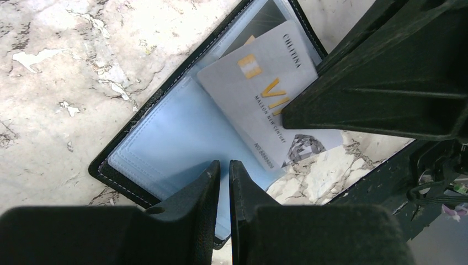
Question: Please say if the card holder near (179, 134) is on the left or right of the tool.
Answer: Left.

Question: How far must I push the gripper forward so the fingertips line up with the card holder? [inches]
Answer: About 0.3 inches.

